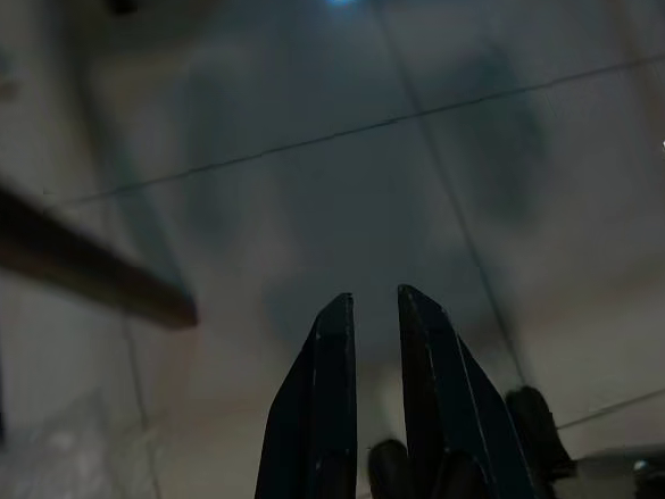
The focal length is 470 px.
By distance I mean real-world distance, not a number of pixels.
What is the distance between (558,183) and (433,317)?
2.768ft

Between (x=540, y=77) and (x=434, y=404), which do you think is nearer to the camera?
(x=434, y=404)

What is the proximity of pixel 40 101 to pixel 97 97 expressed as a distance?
102 millimetres

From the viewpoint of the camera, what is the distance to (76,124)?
836mm

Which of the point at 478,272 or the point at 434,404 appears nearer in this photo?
the point at 434,404

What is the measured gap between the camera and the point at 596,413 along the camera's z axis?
27.04 inches

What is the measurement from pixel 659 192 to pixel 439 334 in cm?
95.6

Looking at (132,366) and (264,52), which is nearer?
(132,366)

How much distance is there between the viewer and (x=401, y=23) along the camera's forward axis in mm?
886

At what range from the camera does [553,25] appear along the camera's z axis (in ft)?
2.930

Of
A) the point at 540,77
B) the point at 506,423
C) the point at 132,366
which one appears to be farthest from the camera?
the point at 540,77

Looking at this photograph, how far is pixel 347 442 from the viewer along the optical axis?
7.0cm

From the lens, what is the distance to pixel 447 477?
0.224 ft

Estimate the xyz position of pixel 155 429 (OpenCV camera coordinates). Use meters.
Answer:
(-0.233, 0.237, 0.612)

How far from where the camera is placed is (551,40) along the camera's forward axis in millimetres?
884

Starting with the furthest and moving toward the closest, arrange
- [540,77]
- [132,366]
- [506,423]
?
[540,77], [132,366], [506,423]

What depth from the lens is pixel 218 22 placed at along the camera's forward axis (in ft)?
2.919

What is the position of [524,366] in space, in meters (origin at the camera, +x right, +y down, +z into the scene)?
(0.289, 0.176, 0.692)

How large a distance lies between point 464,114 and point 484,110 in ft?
0.133

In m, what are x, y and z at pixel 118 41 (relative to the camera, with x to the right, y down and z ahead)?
(-0.406, -0.395, 0.878)

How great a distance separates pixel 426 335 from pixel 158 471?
2.025 feet

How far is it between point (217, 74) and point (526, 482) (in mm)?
907

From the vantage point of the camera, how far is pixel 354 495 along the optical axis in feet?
0.225
